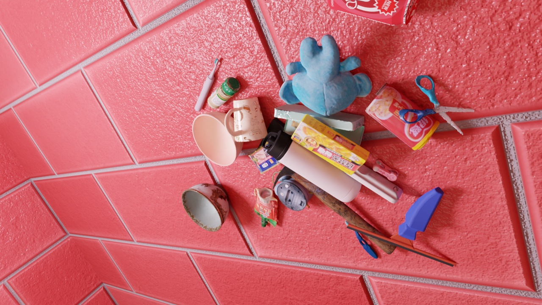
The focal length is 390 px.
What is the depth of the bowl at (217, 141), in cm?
103.1
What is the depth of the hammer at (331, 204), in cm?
93.5
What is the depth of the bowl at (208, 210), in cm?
121.4
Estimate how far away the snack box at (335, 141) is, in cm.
80.3
